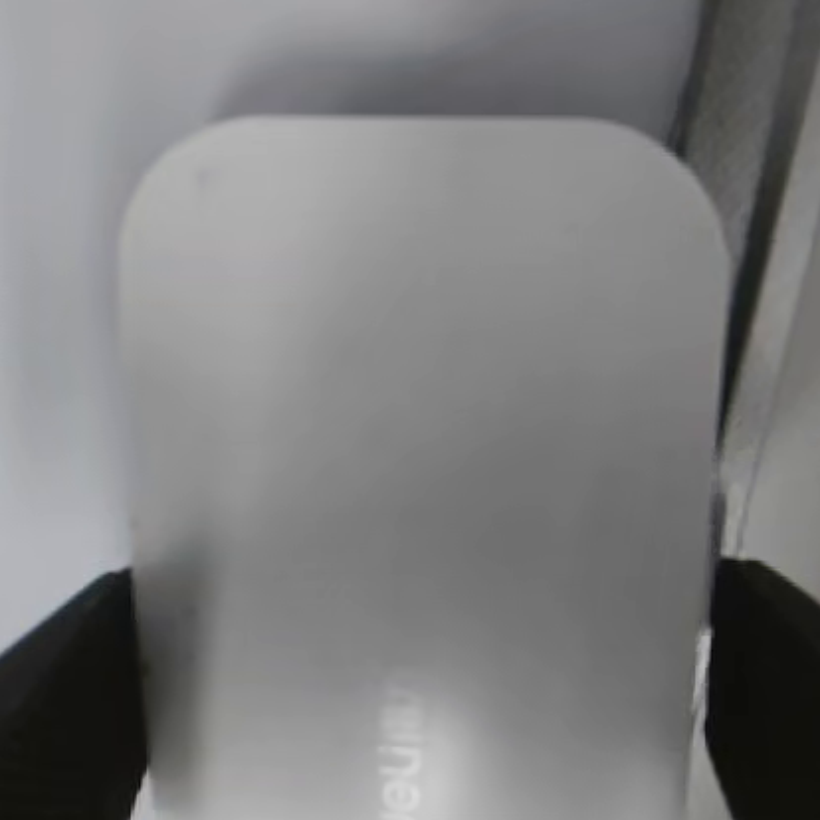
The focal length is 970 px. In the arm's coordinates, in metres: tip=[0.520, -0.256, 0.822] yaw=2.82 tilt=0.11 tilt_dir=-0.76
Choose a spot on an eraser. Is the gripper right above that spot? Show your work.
Eraser: pixel (422, 502)
Spot straight below the gripper: (426, 628)
Gap right in the picture: about 0.001 m
Gap up in the picture: about 0.025 m
Picture right, in the arm's axes = (cos(yaw), sin(yaw)) = (cos(2.82), sin(2.82)) = (-0.949, 0.316)
Picture up, in the arm's axes = (-sin(yaw), cos(yaw)) = (-0.316, -0.949)
Move = gap right * picture right + gap up * picture up = 0.001 * (-0.949, 0.316) + 0.025 * (-0.316, -0.949) = (-0.009, -0.023) m
Target = tip + move = (0.520, -0.256) + (-0.009, -0.023) = (0.511, -0.279) m
Length of the move = sqrt((-0.009)^2 + (-0.023)^2) = 0.025 m
Lined up (within 0.02 m)? 0.025 >= 0.02, so no
